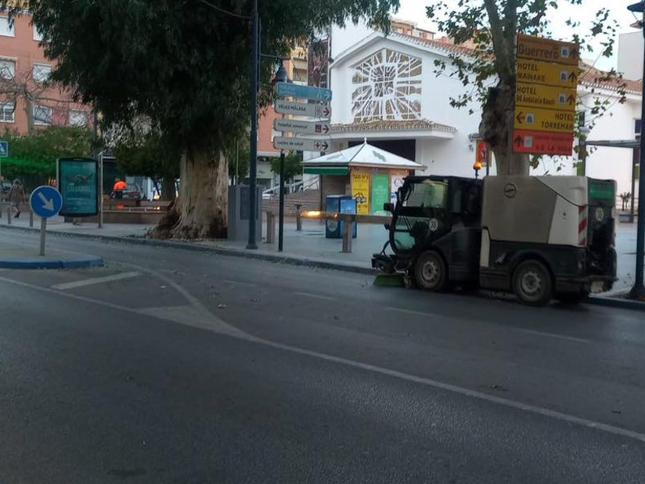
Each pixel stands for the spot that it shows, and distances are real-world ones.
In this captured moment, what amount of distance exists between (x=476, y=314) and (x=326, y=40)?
23.8m

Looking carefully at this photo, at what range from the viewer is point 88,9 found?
20727mm

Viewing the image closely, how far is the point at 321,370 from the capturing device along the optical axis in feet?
25.9

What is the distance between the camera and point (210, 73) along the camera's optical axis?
22.7 metres

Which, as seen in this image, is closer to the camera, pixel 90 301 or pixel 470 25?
pixel 90 301

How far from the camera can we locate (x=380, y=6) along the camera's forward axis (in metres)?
23.9

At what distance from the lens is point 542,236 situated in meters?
13.4

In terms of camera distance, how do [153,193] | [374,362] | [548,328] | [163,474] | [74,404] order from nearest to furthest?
[163,474] → [74,404] → [374,362] → [548,328] → [153,193]

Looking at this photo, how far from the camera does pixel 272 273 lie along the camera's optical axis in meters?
17.0

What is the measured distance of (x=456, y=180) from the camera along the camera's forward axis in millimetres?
14641

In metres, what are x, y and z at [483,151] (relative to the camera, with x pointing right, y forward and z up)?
(6.38, 33.96, 3.59)

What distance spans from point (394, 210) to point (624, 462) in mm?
10170

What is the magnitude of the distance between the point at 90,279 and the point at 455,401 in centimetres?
923

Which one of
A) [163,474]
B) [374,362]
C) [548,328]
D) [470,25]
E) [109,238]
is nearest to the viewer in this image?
[163,474]

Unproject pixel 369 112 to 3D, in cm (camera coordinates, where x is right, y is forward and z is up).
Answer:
(260, 4696, 713)

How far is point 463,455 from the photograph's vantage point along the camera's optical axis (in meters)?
5.57

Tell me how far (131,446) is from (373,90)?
139 feet

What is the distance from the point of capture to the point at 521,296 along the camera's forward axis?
13567 millimetres

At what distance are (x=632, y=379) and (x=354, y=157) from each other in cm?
2733

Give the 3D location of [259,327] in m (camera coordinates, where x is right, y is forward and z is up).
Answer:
(-0.75, 10.14, -1.02)

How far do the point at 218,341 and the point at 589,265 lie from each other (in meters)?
6.85

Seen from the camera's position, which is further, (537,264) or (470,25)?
(470,25)

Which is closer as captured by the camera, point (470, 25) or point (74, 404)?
point (74, 404)
